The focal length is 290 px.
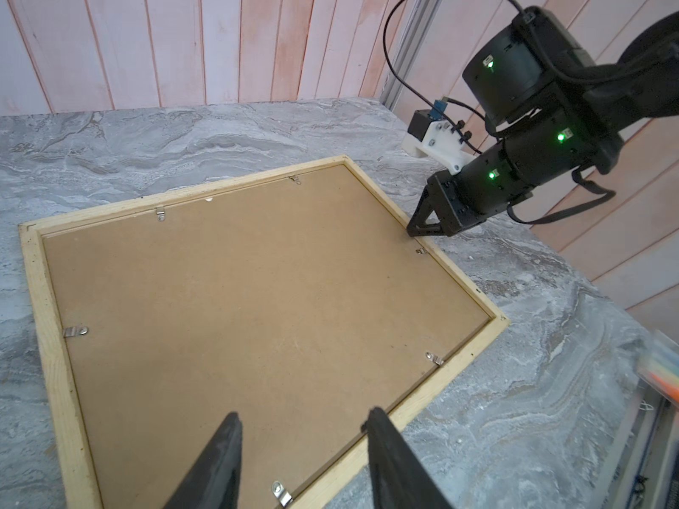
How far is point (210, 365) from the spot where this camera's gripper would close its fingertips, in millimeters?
182

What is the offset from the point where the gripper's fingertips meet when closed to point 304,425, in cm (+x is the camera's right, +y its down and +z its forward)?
(-1.8, 8.2, 14.5)

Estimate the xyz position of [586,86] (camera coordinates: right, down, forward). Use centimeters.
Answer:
(18.3, -11.8, 24.4)

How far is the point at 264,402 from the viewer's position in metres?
0.236

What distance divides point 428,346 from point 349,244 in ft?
0.491

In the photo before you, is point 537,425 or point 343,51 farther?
point 343,51

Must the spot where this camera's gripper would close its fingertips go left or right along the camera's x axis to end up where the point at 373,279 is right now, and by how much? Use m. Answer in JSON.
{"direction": "right", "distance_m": 0.053}

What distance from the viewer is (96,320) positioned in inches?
8.89

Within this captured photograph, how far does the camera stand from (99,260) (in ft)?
0.847

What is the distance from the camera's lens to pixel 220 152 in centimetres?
43.5

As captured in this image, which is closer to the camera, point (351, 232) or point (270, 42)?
point (351, 232)

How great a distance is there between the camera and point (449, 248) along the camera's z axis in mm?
475

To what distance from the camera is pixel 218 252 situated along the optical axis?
0.311m

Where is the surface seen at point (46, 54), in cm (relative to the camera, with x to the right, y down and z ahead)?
(-37.8, -24.3, 33.0)

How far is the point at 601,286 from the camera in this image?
581 millimetres

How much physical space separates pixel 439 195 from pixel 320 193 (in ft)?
0.559

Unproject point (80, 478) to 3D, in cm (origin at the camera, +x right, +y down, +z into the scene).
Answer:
(-17.0, 13.8, 16.4)

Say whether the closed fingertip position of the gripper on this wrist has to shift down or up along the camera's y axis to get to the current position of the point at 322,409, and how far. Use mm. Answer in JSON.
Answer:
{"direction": "down", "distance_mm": 76}

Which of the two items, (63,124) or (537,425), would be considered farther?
(63,124)

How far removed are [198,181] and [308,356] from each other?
0.896 feet

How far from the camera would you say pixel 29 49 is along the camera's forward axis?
31.8 centimetres

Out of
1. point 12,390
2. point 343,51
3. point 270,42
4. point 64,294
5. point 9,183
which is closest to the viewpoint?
point 12,390

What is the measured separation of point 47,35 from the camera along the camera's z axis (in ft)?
1.056

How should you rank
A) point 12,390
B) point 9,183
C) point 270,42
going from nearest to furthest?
point 12,390 < point 9,183 < point 270,42

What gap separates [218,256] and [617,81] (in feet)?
1.172

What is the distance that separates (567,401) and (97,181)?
0.623 metres

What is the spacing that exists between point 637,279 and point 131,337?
0.751 metres
